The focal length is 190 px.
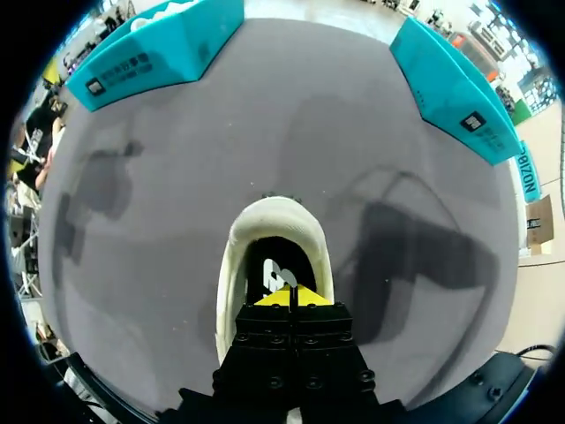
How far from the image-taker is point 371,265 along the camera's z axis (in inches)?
7.94

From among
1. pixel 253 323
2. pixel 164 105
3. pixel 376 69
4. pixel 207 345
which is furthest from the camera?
pixel 376 69

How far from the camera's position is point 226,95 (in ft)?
0.703

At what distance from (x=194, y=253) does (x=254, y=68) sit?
294 mm

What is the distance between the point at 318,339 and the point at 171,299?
18.7 cm

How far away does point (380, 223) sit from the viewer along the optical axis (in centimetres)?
21.1

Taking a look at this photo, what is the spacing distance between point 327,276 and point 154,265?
7.82 inches

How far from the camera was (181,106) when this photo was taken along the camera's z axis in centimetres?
20.4

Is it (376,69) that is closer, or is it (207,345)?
(207,345)

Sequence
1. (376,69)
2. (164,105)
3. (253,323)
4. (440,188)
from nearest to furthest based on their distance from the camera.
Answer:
(253,323) → (164,105) → (440,188) → (376,69)

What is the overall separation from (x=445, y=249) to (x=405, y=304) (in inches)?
4.47

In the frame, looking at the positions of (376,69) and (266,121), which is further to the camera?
(376,69)

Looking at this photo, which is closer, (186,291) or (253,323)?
(253,323)

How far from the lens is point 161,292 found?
16.5cm

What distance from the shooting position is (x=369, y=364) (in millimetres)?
180

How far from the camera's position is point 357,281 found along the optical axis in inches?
7.74

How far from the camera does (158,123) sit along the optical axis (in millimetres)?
196

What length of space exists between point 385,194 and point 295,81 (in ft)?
0.705

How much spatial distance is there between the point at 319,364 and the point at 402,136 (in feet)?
1.012

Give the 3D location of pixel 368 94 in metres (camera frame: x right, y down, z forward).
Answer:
(0.125, -0.207, 0.247)

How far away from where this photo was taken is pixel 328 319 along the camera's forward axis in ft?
0.238

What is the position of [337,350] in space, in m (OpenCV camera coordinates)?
(0.017, 0.054, 0.060)

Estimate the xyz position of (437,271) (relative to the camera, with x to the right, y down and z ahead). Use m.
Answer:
(0.218, 0.083, 0.214)
